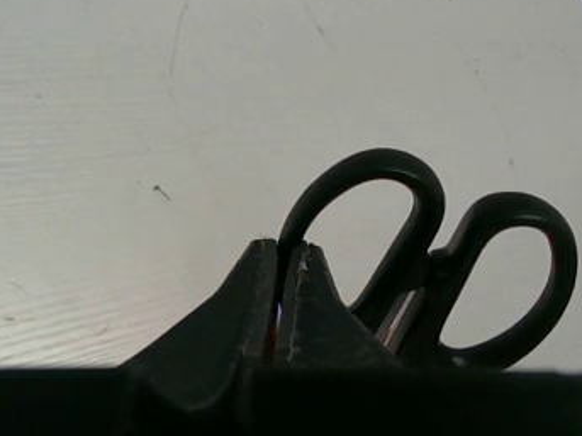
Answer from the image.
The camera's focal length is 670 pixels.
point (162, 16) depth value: 39 cm
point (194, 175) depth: 35 cm
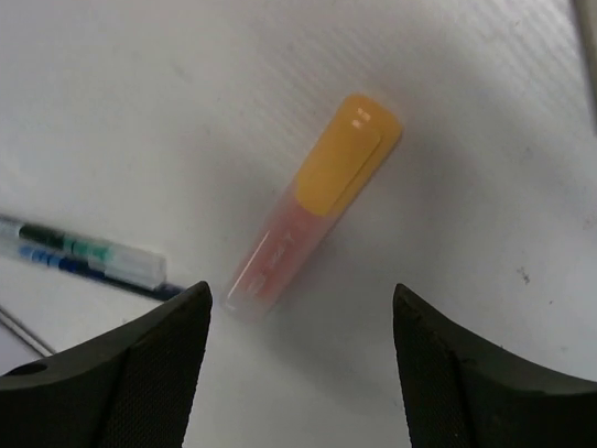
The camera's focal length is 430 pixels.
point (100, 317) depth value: 26 cm
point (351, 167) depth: 16 cm
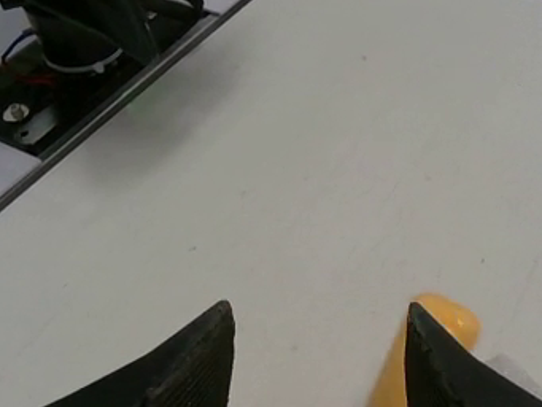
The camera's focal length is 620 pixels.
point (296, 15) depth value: 57 cm
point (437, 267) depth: 36 cm
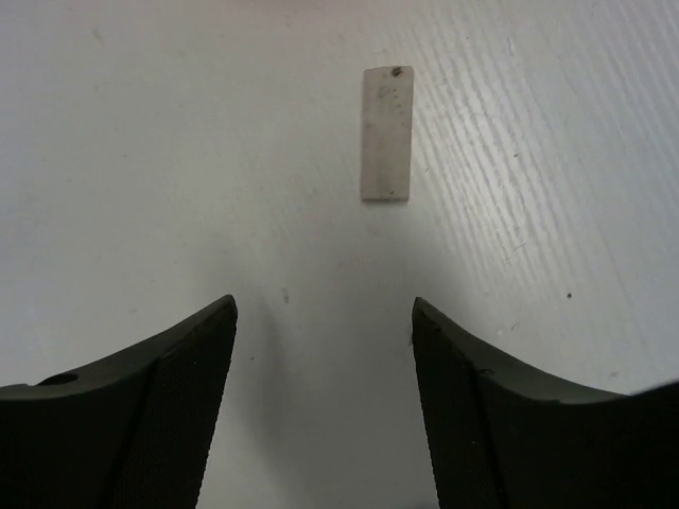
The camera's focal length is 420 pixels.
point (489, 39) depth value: 17 cm
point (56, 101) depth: 22 cm
